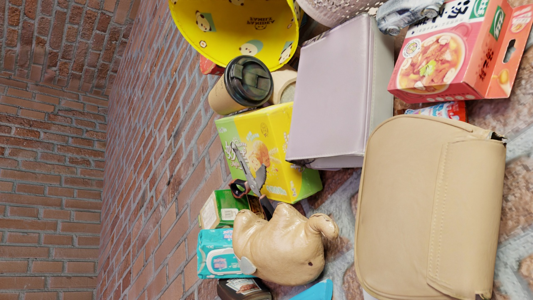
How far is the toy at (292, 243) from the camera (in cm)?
61.4
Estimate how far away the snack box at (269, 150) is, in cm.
69.7
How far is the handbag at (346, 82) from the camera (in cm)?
56.1
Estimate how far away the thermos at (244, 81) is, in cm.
69.7
